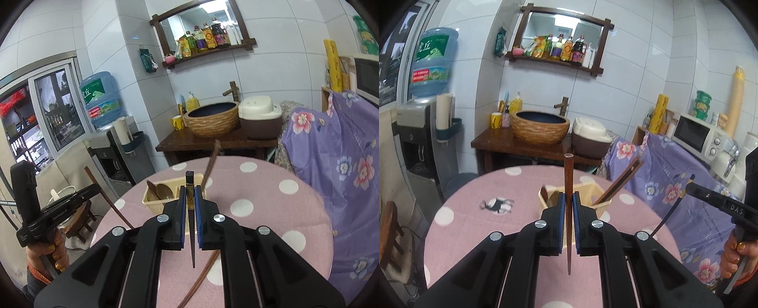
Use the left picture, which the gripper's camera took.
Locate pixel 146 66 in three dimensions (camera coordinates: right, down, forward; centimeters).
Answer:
(-30.5, -60.7, 86.6)

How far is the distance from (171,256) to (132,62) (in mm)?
1054

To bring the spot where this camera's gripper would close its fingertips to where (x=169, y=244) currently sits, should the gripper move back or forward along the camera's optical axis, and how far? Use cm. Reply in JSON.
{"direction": "back", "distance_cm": 6.6}

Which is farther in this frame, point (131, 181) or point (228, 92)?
point (131, 181)

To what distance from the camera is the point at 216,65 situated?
3.143ft

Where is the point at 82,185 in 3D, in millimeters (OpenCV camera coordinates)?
(-839, 255, 892)

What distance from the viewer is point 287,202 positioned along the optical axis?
1.106 ft

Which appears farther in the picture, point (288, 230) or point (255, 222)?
point (255, 222)

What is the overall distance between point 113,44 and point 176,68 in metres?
0.574

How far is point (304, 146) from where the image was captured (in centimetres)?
53.9

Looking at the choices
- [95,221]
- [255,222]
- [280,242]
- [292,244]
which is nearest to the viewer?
[280,242]

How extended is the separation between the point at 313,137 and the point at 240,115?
39.7cm

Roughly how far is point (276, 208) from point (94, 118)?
111.1cm

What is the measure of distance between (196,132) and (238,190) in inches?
20.14

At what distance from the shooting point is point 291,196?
347 mm

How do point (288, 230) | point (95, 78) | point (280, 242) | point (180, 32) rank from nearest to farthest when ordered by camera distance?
point (280, 242), point (288, 230), point (95, 78), point (180, 32)

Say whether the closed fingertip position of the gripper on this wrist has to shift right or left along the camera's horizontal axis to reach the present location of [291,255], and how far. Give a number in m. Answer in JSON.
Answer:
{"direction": "right", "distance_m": 0.044}

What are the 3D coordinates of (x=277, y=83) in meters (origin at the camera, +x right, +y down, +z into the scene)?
(0.645, -0.513, 0.845)

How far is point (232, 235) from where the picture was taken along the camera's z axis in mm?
61

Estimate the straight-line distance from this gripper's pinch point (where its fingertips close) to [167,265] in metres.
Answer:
0.294

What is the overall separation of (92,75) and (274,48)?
1.274m

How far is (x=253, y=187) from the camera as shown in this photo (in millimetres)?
439

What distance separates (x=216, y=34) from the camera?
0.728 metres

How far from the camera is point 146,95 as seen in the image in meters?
0.924

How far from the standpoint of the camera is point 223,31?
2.332 ft

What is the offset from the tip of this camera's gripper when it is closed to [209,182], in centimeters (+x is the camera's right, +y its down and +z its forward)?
(7.0, 7.3, 40.1)
